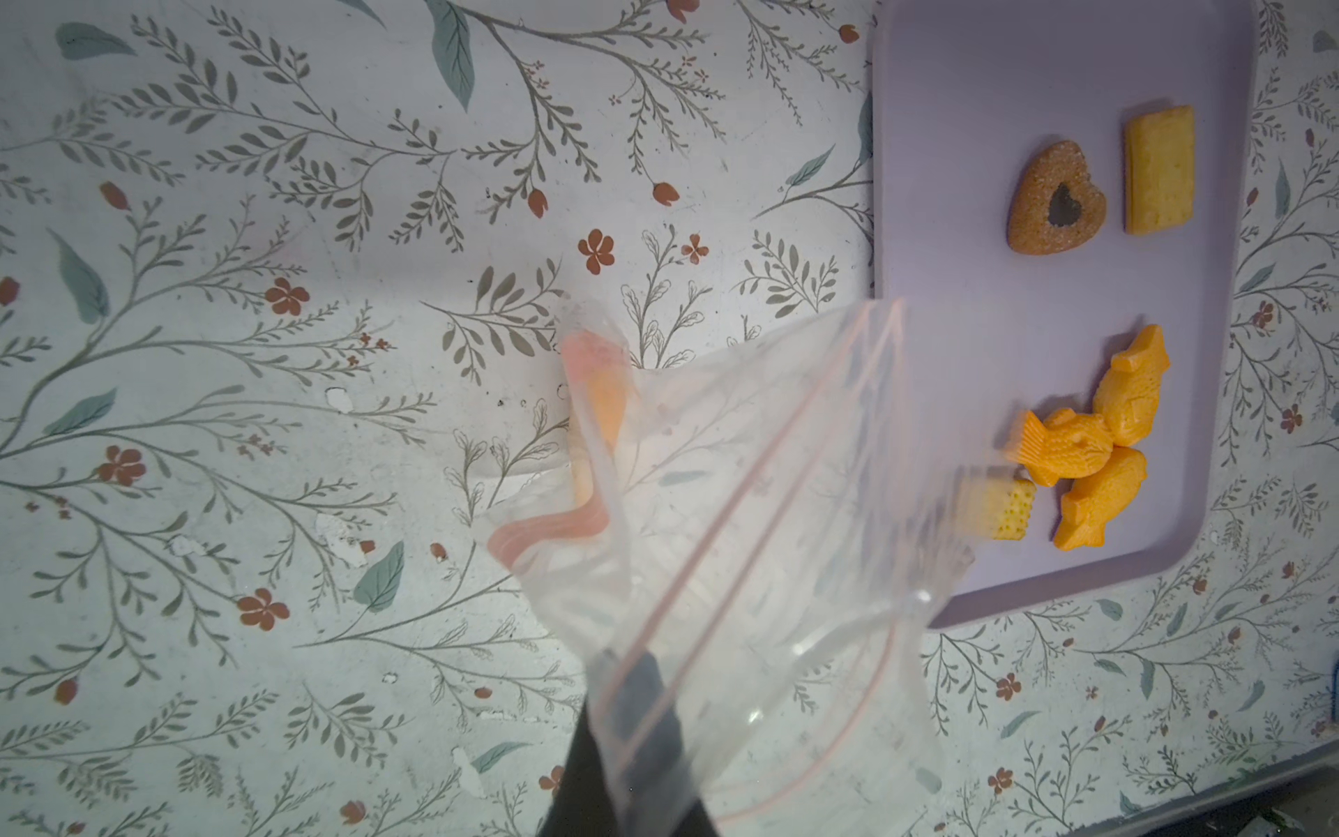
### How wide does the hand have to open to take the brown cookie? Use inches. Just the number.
1.7

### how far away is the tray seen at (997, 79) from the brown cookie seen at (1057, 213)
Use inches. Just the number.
2.6

